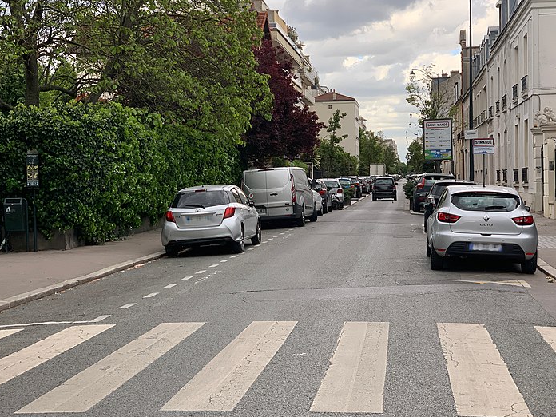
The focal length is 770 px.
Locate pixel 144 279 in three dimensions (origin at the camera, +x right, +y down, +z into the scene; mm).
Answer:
(-2377, 1263, 13866)

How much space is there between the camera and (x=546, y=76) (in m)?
31.6

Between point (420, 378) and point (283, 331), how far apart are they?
7.84 ft

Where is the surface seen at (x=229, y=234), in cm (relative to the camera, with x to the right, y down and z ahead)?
(-109, 59, 1746)

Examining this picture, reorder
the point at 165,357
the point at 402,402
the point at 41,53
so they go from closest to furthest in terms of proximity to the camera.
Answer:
the point at 402,402, the point at 165,357, the point at 41,53

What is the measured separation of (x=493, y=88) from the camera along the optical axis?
46.8 meters

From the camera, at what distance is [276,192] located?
1039 inches

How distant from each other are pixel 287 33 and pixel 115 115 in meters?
49.6

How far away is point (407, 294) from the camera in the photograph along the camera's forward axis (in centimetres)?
1115

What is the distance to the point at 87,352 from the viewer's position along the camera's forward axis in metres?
7.85

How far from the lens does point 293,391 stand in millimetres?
6092

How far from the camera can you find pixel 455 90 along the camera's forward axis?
79371mm

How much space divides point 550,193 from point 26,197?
57.4 ft

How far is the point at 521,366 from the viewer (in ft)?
22.8

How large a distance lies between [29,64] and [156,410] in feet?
59.7

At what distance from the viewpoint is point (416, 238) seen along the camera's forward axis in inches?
842

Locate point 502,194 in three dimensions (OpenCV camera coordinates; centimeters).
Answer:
(400, -25, 1369)

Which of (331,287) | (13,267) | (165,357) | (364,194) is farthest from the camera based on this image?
(364,194)

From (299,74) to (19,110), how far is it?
52254 millimetres

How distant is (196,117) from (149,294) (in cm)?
1499

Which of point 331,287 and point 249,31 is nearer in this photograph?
point 331,287

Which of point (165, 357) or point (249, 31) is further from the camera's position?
point (249, 31)

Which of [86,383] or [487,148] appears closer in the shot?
[86,383]
